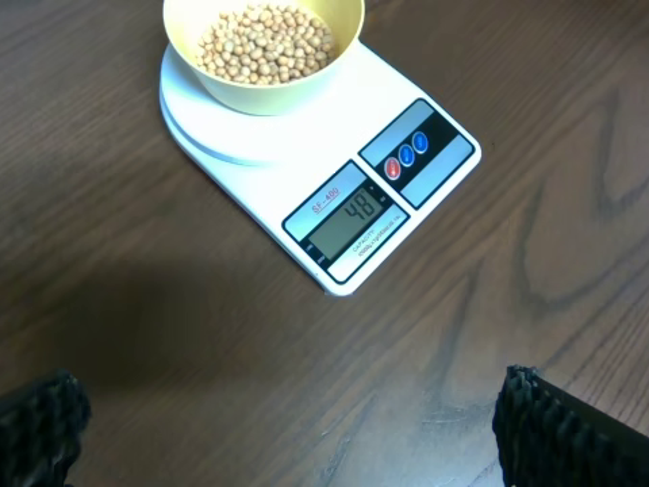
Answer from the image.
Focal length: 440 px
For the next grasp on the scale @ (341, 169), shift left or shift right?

right

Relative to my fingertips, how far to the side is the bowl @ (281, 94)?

0.8 centimetres left

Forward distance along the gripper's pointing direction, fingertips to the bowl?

19.2 centimetres

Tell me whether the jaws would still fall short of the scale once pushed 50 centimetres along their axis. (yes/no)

no

